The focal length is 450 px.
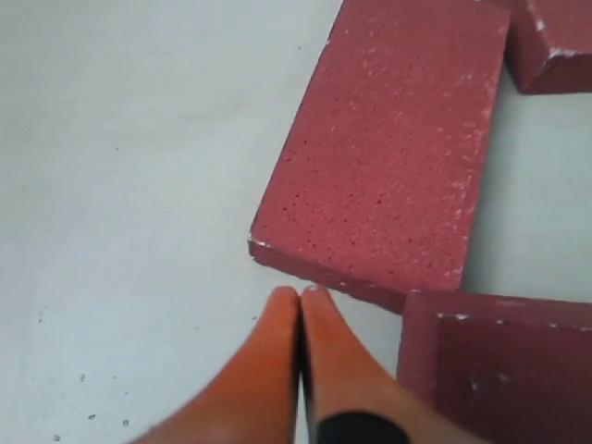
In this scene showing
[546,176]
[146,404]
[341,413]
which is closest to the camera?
[341,413]

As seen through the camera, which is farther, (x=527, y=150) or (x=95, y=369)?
(x=527, y=150)

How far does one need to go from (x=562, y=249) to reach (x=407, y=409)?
303 mm

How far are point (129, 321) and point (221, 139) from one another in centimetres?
14.1

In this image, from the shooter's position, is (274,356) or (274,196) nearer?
(274,356)

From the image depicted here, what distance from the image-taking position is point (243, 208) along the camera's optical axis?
1.038 feet

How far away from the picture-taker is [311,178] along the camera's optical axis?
0.27 meters

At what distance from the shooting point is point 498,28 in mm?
331

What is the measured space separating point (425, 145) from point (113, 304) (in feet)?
0.72

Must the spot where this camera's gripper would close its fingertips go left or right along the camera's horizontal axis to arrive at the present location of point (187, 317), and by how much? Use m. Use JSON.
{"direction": "left", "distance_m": 0.068}

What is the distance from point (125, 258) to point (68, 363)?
68 mm

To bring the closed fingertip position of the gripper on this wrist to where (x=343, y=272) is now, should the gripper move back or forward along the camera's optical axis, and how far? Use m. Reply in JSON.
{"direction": "forward", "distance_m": 0.131}

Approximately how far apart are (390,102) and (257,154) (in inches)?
4.01

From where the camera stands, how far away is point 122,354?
0.897 ft

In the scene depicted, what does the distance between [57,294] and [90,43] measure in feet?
0.66

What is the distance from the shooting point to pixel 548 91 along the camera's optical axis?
372mm

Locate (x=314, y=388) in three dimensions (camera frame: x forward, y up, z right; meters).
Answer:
(0.076, -0.031, 0.003)

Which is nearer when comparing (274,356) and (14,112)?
(274,356)

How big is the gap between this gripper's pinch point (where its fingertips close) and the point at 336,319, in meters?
0.03

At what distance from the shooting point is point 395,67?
31.1cm

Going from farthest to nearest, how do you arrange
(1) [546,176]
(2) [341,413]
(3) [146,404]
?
1. (1) [546,176]
2. (3) [146,404]
3. (2) [341,413]

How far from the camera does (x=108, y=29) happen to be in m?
0.37

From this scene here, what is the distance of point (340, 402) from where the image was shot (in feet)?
0.22

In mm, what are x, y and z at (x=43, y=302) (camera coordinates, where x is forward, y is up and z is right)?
(283, -62, -154)

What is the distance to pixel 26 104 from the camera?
33.8 cm

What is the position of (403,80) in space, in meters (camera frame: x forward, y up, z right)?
(0.307, 0.081, 0.073)

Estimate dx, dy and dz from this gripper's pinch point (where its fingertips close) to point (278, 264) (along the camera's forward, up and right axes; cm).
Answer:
(16.1, -0.7, -1.1)
